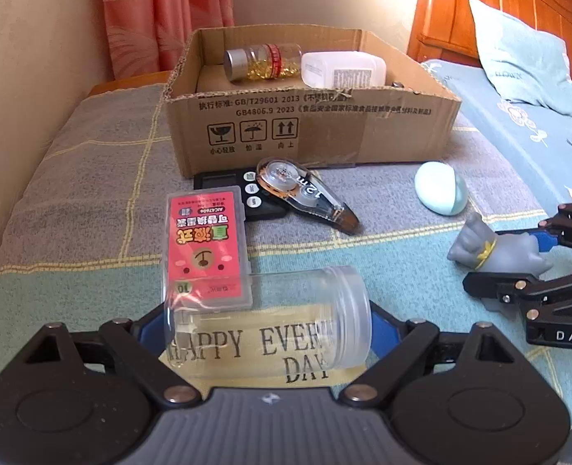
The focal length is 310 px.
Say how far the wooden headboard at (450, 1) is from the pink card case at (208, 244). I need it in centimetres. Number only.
116

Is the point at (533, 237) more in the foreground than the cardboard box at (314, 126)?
yes

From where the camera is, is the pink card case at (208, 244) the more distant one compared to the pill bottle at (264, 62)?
no

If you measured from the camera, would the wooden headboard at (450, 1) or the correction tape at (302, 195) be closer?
correction tape

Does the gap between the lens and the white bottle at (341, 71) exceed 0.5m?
no

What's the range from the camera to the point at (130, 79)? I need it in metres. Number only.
0.39

